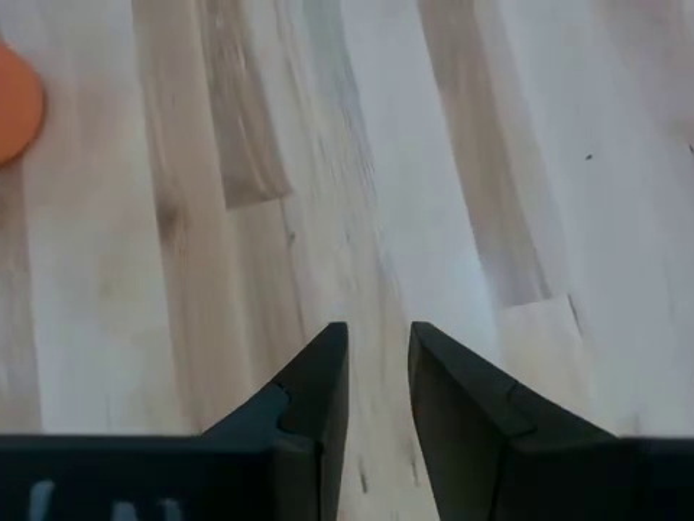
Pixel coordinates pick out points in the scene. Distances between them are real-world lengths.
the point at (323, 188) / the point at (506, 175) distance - 9.8 cm
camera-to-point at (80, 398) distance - 26.5 cm
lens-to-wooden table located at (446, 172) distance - 25.4 cm
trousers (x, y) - not in frame
